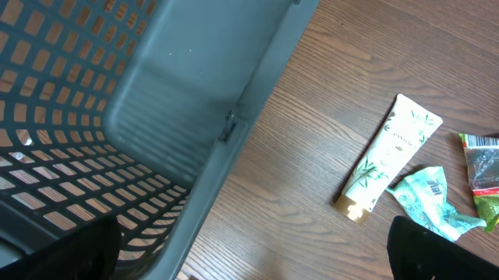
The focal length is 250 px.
Left or right of the gripper: the basket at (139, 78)?
a: left
b: right
Answer: a
I need to line up with the packet at (419, 193). How far sideways?
a: right 25 centimetres
b: left 25 centimetres
Answer: a
Estimate the left/right move needed to align the gripper with the tube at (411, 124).
a: right 25 centimetres
b: left 25 centimetres
Answer: a
Let me know the depth of the tube.
a: 308 centimetres
b: 39 centimetres
c: 78 centimetres
d: 155 centimetres
Answer: b
Suppose you drive the end effector forward by 10 centimetres. Would you still come up short of the packet at (419, 193)?
a: No
b: Yes
Answer: b
